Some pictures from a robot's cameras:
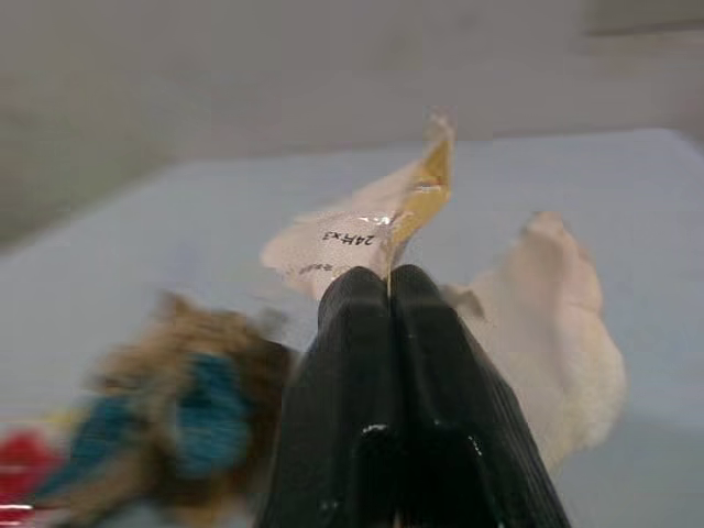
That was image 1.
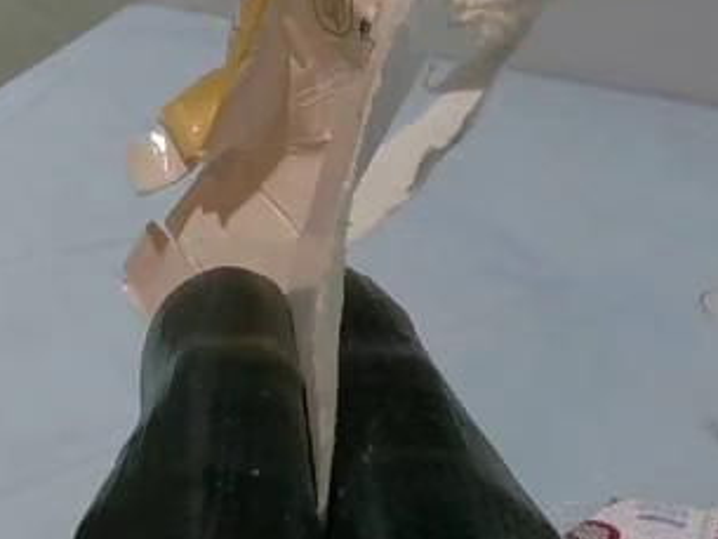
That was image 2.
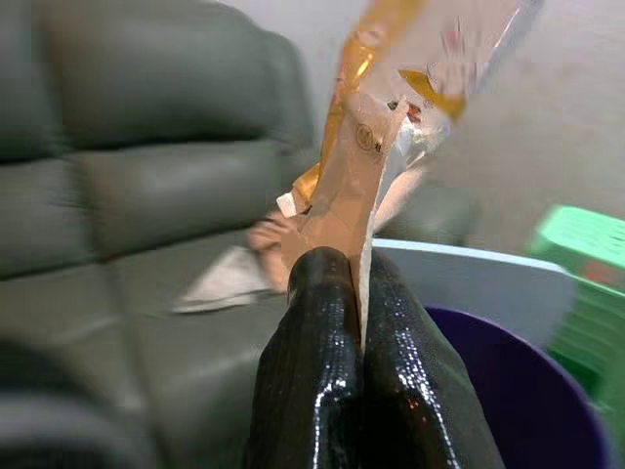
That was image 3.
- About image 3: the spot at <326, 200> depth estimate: 0.135 meters
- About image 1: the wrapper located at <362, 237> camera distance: 0.138 meters
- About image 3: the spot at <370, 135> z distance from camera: 0.120 meters
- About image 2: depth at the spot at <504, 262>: 0.428 meters
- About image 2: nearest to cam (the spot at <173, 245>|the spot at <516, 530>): The spot at <516, 530>
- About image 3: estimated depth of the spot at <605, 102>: 0.924 meters
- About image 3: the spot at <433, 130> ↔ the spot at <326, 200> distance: 0.041 meters
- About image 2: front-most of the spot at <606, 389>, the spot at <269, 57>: The spot at <269, 57>
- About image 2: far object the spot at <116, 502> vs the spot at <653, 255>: The spot at <653, 255>
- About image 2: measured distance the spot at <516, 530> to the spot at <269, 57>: 0.089 meters
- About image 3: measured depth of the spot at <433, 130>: 0.116 meters
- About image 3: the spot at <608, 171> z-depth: 0.946 meters
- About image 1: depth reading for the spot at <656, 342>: 0.227 meters
